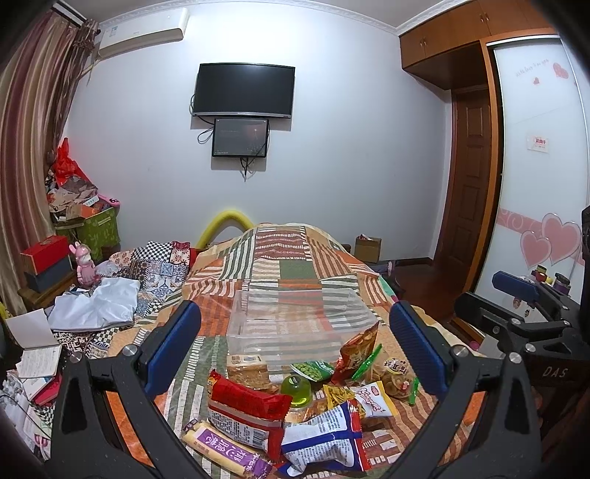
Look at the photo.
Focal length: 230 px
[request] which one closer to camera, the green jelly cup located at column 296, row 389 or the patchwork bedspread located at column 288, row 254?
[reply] the green jelly cup
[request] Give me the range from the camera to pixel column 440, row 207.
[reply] approx. 2130 mm
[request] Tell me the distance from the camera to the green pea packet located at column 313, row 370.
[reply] approx. 307 mm
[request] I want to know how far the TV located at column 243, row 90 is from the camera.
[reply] approx. 1357 mm
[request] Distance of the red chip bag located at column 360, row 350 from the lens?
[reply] approx. 302 mm
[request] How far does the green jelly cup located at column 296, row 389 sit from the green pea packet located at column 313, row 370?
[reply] approx. 53 mm
